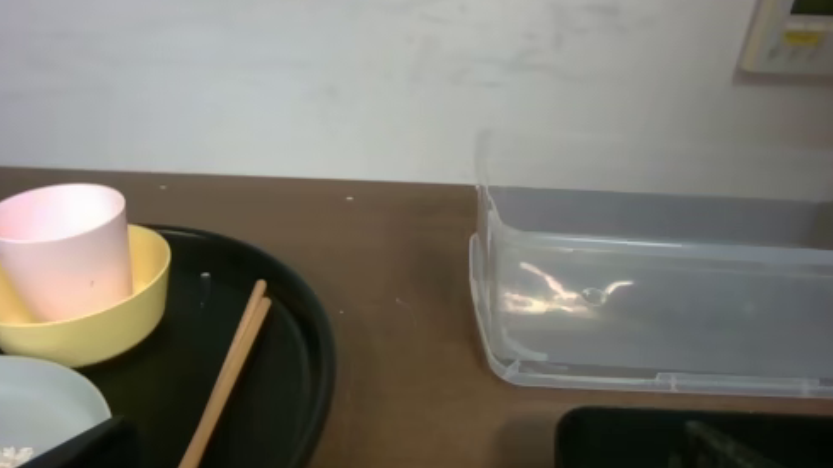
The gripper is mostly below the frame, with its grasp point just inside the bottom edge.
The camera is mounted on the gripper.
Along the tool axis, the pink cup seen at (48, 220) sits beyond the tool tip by 0.25 metres.
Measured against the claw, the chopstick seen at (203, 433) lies left.
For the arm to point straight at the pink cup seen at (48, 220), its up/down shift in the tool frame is 0.06 metres down.
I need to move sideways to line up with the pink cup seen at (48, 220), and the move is 0.23 metres to the left.
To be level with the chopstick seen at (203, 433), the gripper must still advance 0.14 metres.
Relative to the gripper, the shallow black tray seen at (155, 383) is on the left.
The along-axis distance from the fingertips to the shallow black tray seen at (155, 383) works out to 0.20 metres.
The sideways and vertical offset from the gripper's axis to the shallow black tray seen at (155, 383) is 0.15 metres to the left and 0.14 metres down.
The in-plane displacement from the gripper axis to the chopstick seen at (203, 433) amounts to 0.10 metres to the left and 0.13 metres down.
